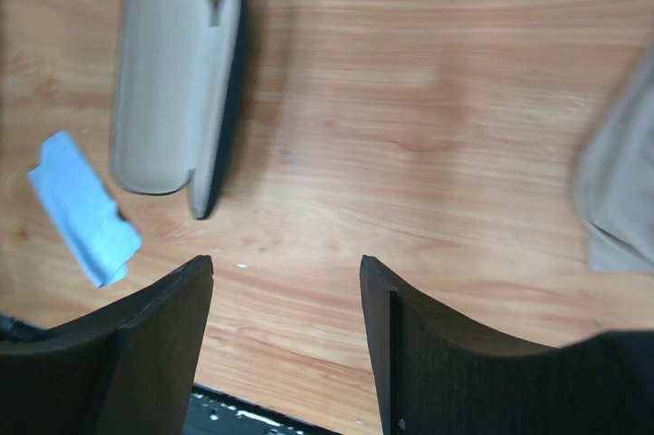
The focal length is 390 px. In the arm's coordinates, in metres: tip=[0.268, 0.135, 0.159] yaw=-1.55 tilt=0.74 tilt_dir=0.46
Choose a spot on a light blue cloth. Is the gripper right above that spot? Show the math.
Light blue cloth: at (104, 241)
Spot straight below the gripper: (366, 202)
Gap right in the picture: about -0.258 m
Gap up in the picture: about -0.058 m
Picture right, in the arm's axes = (cos(yaw), sin(yaw)) = (cos(-1.55), sin(-1.55)) = (0.021, -1.000)
Picture up, in the arm's axes = (-sin(yaw), cos(yaw)) = (1.000, 0.021)
Move = gap right * picture right + gap up * picture up = -0.258 * (0.021, -1.000) + (-0.058) * (1.000, 0.021) = (-0.063, 0.257) m
New position = tip + move = (0.268, 0.135) + (-0.063, 0.257) = (0.205, 0.392) m
Distance to move = sqrt((-0.063)^2 + 0.257^2) = 0.265 m
Lined up (within 0.02 m)? 0.265 >= 0.02, so no
